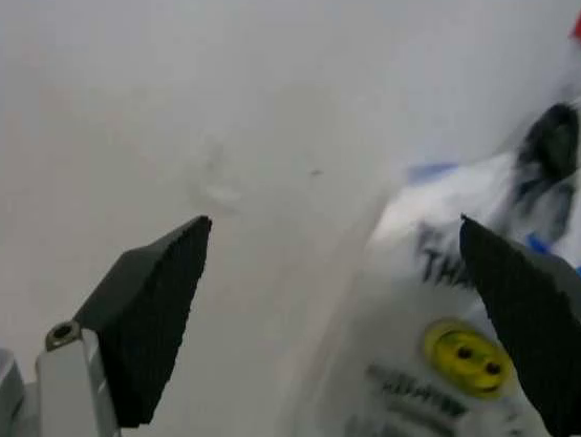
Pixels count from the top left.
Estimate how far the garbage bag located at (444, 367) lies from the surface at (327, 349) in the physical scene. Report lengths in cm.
roughly 16.5 cm
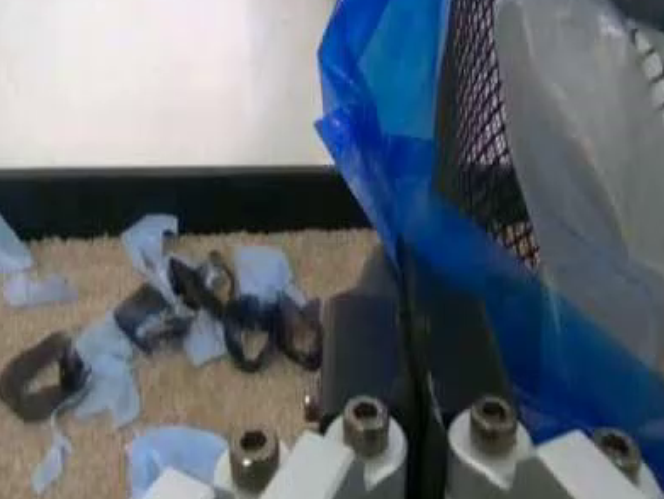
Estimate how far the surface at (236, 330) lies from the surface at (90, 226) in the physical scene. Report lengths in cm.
roughly 16.1 cm
